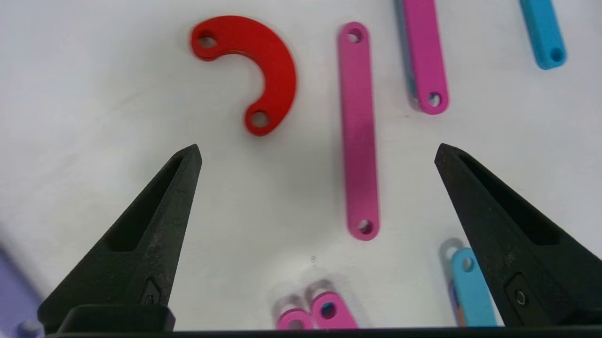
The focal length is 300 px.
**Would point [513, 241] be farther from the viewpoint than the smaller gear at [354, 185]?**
Not in view.

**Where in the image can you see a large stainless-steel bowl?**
No large stainless-steel bowl visible.

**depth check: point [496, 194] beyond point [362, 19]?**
No.

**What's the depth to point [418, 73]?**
Around 18.0 cm.

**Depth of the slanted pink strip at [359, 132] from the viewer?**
Around 17.8 cm.

